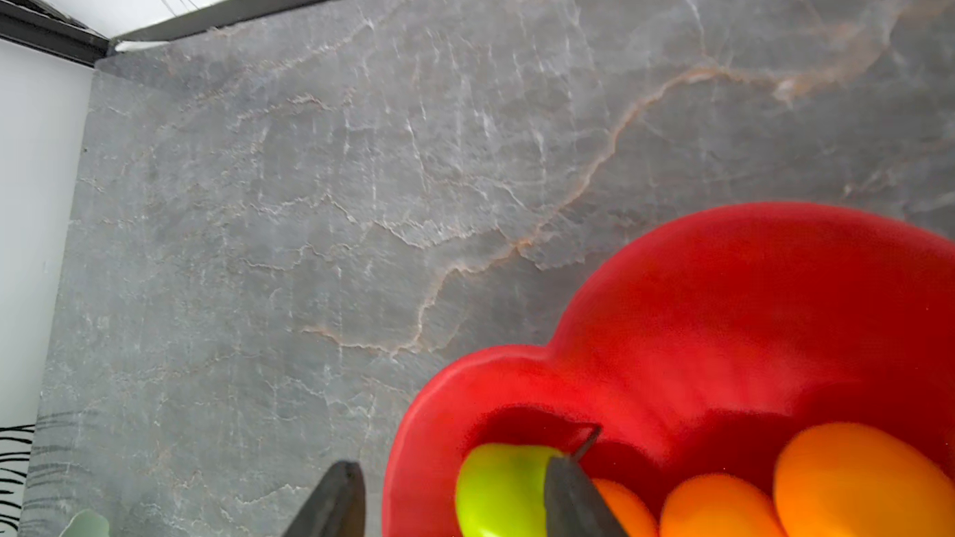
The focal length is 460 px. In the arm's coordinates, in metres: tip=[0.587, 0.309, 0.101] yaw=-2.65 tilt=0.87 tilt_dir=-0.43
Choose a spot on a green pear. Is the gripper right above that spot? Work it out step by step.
Green pear: pixel (503, 470)
Where the gripper would land: (546, 431)
Offset right in the picture: about -0.008 m
Offset up in the picture: about -0.009 m
Picture right, in the arm's axes = (cos(yaw), sin(yaw)) = (cos(-2.65), sin(-2.65)) = (-0.882, -0.472)
Picture up, in the arm's axes = (-sin(yaw), cos(yaw)) = (0.472, -0.882)
Move = offset right * picture right + offset up * picture up = -0.008 * (-0.882, -0.472) + (-0.009) * (0.472, -0.882) = (0.003, 0.012) m
Target = tip + move = (0.587, 0.309) + (0.003, 0.012) = (0.590, 0.321) m
Length of the move = sqrt(0.003^2 + 0.012^2) = 0.012 m
Lined up (within 0.02 m)? 0.012 < 0.02, so yes
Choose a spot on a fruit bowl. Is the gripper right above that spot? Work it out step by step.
Fruit bowl: pixel (769, 319)
Where the gripper would land: (546, 431)
Offset right in the picture: about 0.058 m
Offset up in the picture: about 0.030 m
Picture right, in the arm's axes = (cos(yaw), sin(yaw)) = (cos(-2.65), sin(-2.65)) = (-0.882, -0.472)
Picture up, in the arm's axes = (-sin(yaw), cos(yaw)) = (0.472, -0.882)
Move = offset right * picture right + offset up * picture up = 0.058 * (-0.882, -0.472) + 0.030 * (0.472, -0.882) = (-0.037, -0.054) m
Target = tip + move = (0.587, 0.309) + (-0.037, -0.054) = (0.550, 0.255) m
Length of the move = sqrt((-0.037)^2 + (-0.054)^2) = 0.065 m
Lined up (within 0.02 m)? 0.065 >= 0.02, so no
